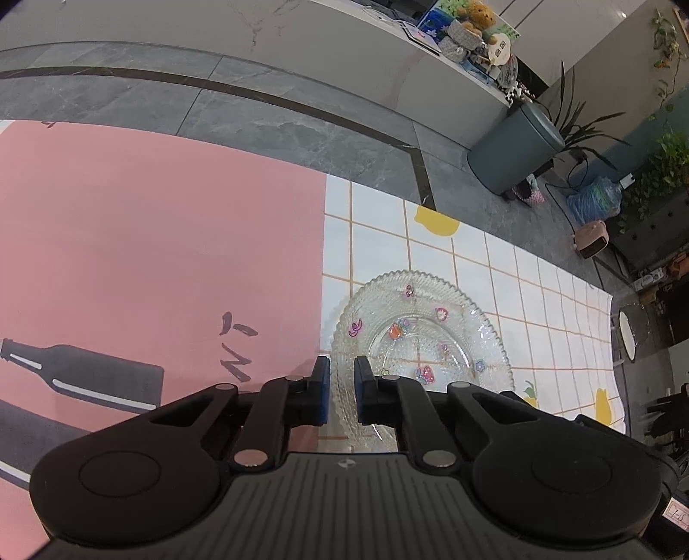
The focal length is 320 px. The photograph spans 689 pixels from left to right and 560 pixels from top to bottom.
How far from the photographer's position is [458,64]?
993mm

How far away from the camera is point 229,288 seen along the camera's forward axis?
6.67 inches

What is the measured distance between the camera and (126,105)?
24.23 inches

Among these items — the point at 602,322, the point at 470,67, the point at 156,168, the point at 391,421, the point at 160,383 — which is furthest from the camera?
the point at 470,67

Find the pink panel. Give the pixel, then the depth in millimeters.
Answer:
(151, 259), 153 millimeters

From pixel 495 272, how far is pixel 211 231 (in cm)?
25.2

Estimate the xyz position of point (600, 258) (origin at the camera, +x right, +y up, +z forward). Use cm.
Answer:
(191.5, 22.7, 185.0)

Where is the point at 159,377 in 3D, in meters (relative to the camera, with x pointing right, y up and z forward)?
(-0.090, -0.043, 0.134)

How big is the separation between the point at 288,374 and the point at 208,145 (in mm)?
167

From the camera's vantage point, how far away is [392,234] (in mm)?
243

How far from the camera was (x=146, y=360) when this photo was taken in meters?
0.133

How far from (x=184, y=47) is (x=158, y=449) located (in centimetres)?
124.9

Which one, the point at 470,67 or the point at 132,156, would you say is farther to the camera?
the point at 470,67

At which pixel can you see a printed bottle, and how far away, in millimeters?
(82, 366), 115 millimeters

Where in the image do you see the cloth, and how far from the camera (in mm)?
(507, 276), 297 mm

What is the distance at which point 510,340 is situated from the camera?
0.262 metres

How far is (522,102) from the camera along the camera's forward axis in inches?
39.21

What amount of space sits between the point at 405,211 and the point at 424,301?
0.280 ft

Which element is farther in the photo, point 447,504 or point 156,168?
point 156,168

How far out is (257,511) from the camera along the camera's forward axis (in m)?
0.044
